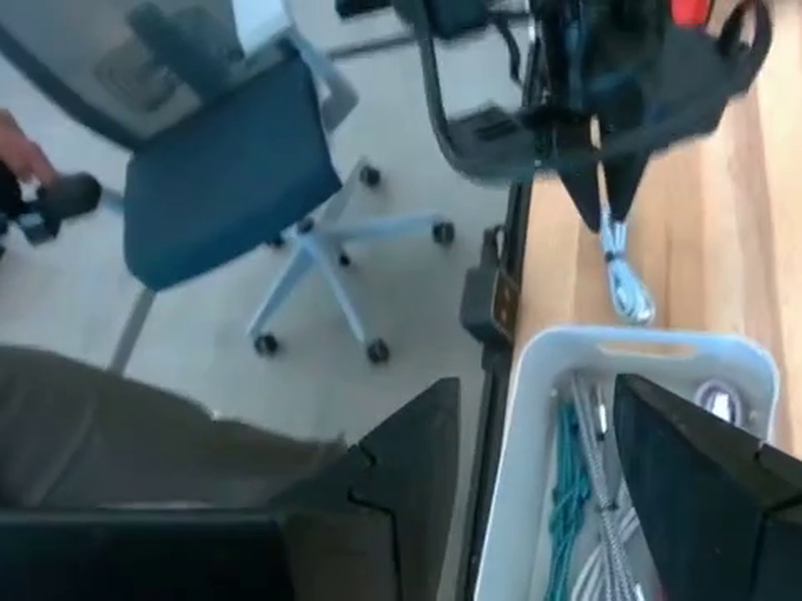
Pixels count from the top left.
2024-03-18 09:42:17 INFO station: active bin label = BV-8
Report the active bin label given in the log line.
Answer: The active bin label is BV-8.
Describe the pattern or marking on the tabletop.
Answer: Light wood grain in strips
Relative to my gripper, is the white bin at [649, 348] on the left or the right? Use a full sentence.
Answer: In the photo, the white bin at [649, 348] is found to the right of the gripper.
Compute the distance along the gripper's forward axis from the finger tips to the white bin at [649, 348]. I need it in cm. Use a full sentence.
Answer: The axial distance from the jaws to the white bin at [649, 348] is 20.8 centimetres.
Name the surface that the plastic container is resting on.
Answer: A wooden tabletop
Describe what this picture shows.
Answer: A robot gripper holds a bundled light-coloured cable over a wooden table beside a white bin of cables, with a blue-seated office chair on the floor nearby.
